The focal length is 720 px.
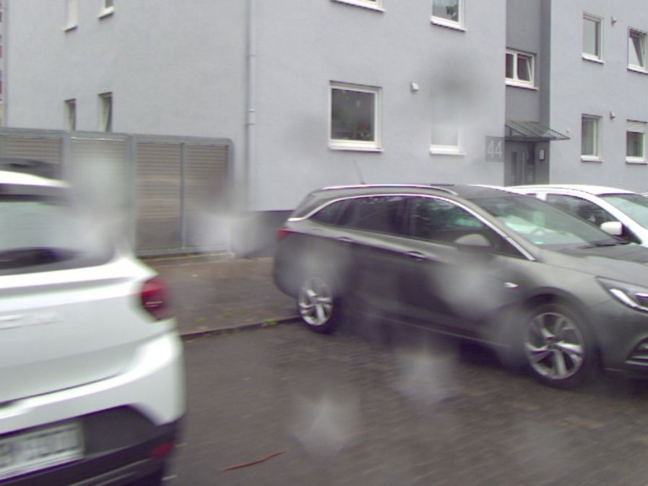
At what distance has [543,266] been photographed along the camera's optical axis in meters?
5.58

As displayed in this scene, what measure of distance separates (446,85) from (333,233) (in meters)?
9.38

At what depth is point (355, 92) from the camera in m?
14.3

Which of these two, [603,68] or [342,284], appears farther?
[603,68]

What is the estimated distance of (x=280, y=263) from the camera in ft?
26.1

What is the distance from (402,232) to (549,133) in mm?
12519

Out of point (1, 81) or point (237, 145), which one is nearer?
point (237, 145)

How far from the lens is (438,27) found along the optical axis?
1539cm

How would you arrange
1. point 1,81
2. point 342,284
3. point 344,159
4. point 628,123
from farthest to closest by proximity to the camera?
1. point 628,123
2. point 1,81
3. point 344,159
4. point 342,284

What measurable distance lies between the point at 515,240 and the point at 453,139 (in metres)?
10.8

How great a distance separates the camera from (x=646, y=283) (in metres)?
5.30

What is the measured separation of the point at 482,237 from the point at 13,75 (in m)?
17.9

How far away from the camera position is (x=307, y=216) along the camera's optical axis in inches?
305

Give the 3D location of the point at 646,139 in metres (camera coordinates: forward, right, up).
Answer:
(22.66, 10.10, 3.13)

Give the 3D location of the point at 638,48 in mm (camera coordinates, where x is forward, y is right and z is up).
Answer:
(23562, 10341, 6169)

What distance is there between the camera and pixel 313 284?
754 centimetres

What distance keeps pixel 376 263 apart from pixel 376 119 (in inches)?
320

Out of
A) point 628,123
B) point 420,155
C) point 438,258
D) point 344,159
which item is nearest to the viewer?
point 438,258

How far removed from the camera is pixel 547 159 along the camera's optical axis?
19.0 meters

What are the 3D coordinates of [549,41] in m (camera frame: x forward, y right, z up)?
(18.65, 5.91, 5.09)

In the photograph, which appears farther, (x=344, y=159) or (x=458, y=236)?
(x=344, y=159)

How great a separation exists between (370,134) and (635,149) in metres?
12.1

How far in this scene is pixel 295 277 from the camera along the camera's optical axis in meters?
7.67
